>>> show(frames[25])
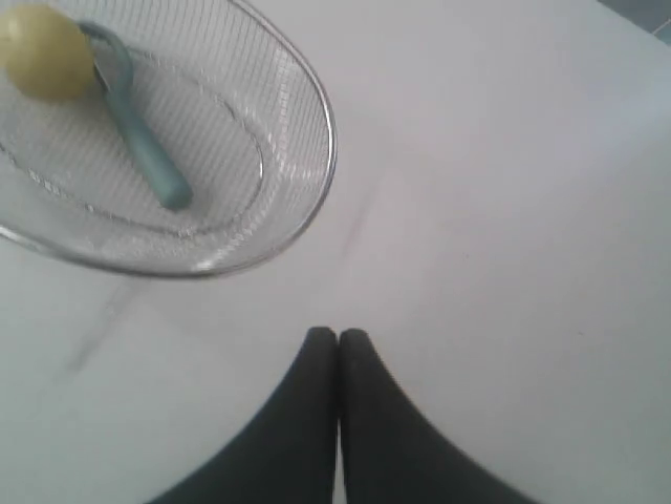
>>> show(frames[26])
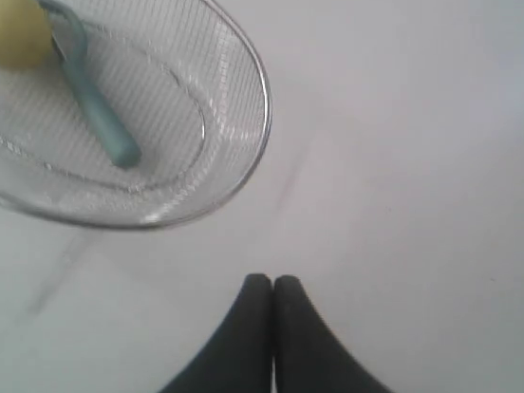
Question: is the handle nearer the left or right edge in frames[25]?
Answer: Left.

